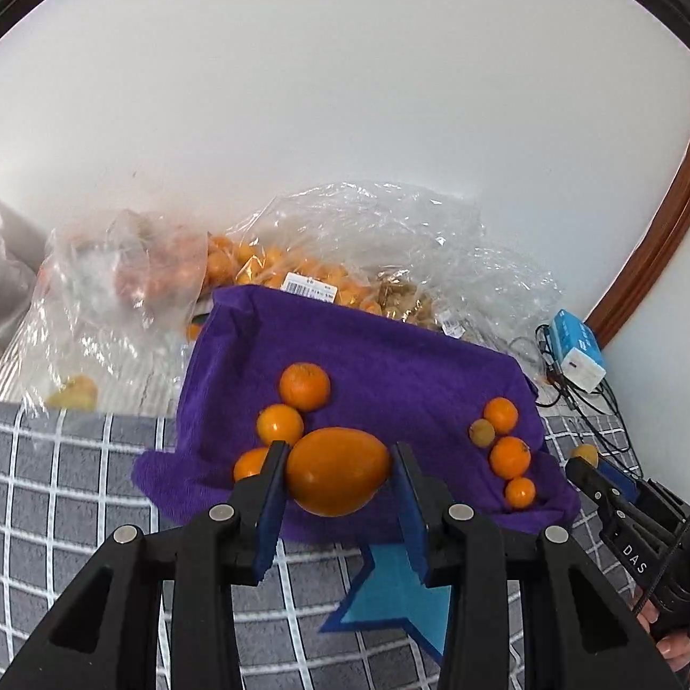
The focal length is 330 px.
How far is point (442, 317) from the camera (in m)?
0.37
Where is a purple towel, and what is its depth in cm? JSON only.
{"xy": [388, 359], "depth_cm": 34.2}
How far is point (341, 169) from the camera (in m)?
0.34
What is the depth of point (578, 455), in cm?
18.7
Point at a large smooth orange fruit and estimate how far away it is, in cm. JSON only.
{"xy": [337, 474], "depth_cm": 10.2}
